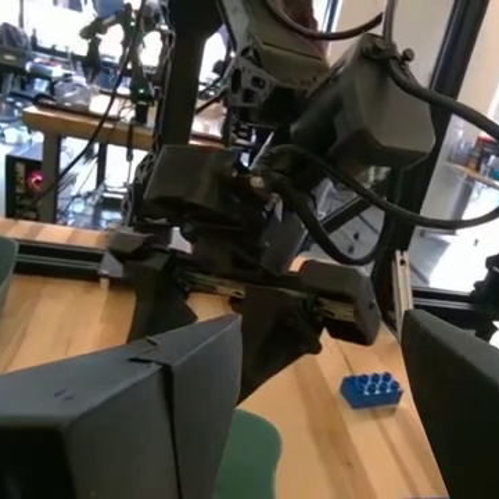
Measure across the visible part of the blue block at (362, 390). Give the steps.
Actual size ≈ 6.6 cm
Opposite edges: (342, 393), (399, 387)
Apparent size = √((399 − 342)² + (393 − 387)²) = 57 px
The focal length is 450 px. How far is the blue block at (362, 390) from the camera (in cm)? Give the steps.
Distance from the camera = focal length × actual size / apparent size = 450 × 6.6 / 57 = 52.1 cm
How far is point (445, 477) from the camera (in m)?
0.08
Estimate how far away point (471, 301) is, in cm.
80.2
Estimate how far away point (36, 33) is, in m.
3.39
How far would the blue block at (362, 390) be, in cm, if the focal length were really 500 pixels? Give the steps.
Distance from the camera = focal length × actual size / apparent size = 500 × 6.6 / 57 = 57.9 cm
